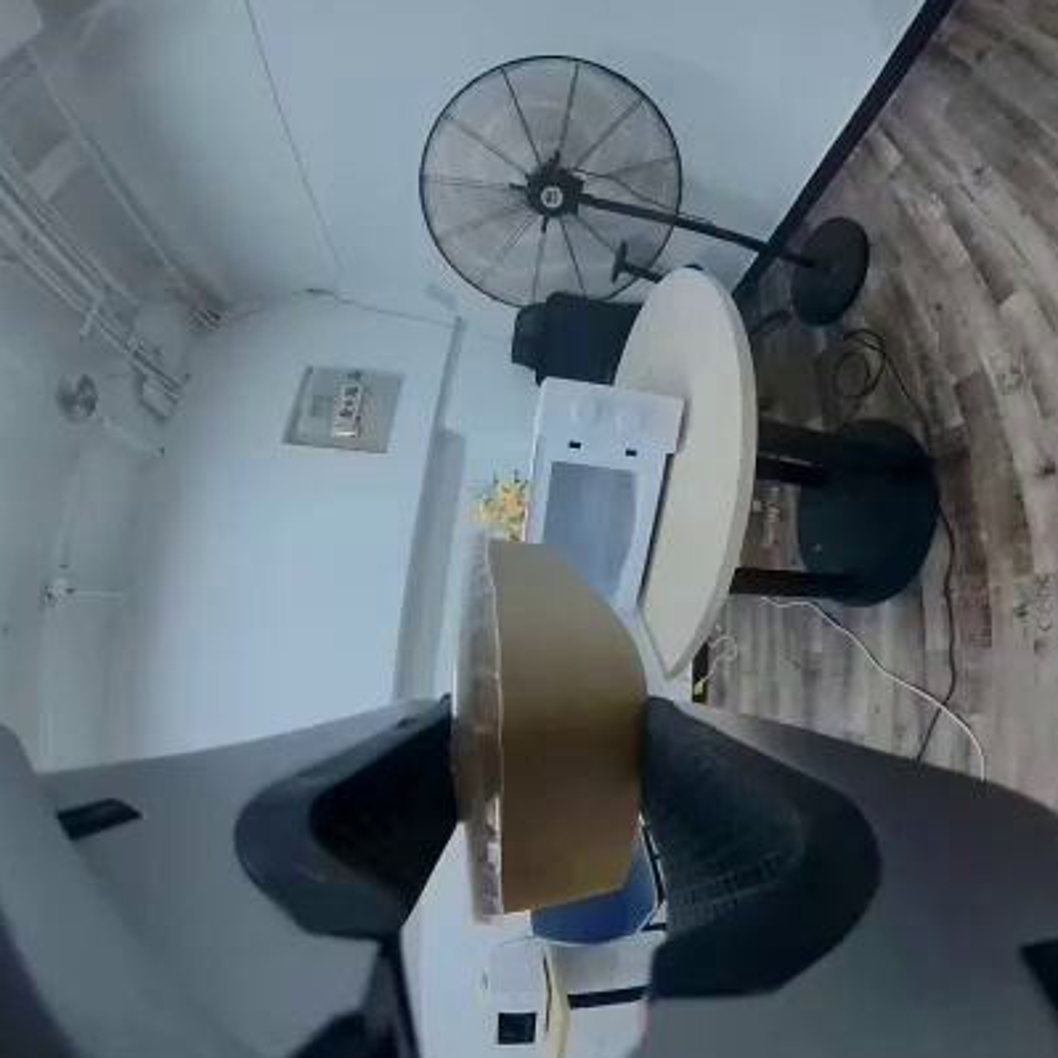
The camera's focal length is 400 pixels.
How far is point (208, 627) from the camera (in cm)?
149.0
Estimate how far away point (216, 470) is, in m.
1.693
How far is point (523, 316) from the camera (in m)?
1.956
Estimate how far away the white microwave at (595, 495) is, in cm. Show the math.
Physical size: about 24.4 cm
Edges: (531, 484), (657, 506)
Size in the image = sqrt((657 - 531)^2 + (506 - 484)^2) = 128 px
Depth = focal length * physical size / size in the image = 400 * 24.4 / 128 = 76.2 cm
